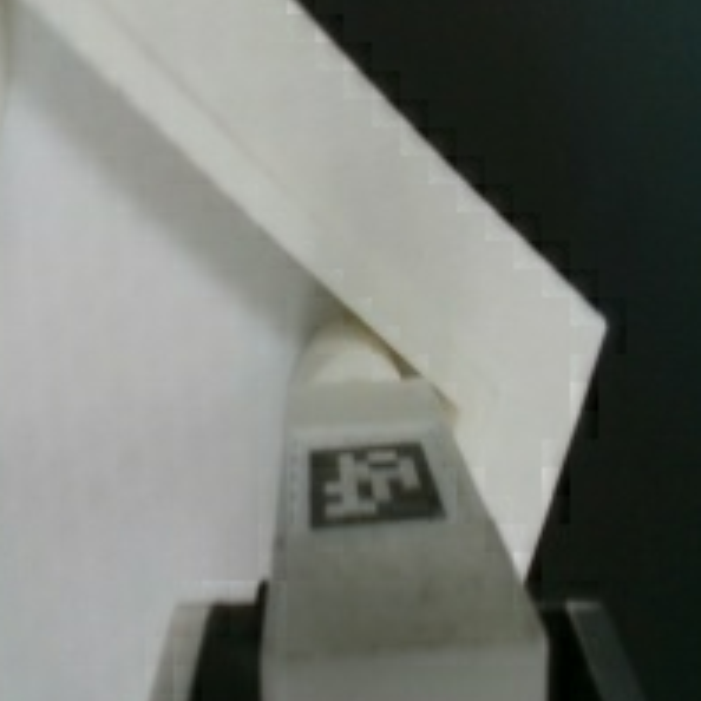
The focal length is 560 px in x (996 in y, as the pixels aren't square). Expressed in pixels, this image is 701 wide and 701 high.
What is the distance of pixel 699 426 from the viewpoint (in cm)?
17.2

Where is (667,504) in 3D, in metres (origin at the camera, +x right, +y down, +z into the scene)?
(0.098, 0.027, 0.174)

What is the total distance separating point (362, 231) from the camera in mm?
126

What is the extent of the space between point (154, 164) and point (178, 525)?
0.06 meters

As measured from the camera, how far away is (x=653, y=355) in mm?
167

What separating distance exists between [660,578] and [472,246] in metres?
0.10

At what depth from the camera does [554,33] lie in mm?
153

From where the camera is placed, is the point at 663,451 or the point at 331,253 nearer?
the point at 331,253

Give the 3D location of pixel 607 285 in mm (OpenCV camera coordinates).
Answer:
(75, -11, 163)

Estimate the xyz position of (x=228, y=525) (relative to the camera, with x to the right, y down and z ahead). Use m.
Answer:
(-0.035, 0.028, 0.158)

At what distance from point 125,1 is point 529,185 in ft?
0.35

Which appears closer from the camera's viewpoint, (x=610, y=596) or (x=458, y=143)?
(x=458, y=143)

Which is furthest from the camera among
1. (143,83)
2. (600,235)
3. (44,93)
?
(600,235)

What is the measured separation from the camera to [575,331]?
0.13 meters

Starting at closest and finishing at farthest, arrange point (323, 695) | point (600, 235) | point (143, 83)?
point (323, 695) → point (143, 83) → point (600, 235)

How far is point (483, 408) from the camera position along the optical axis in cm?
13.4

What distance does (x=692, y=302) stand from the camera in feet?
0.55

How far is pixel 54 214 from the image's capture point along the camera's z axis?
0.14 meters

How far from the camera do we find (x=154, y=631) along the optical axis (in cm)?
16.0

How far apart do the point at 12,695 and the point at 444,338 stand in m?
0.13

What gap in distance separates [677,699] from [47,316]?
201 mm

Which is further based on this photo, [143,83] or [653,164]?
[653,164]
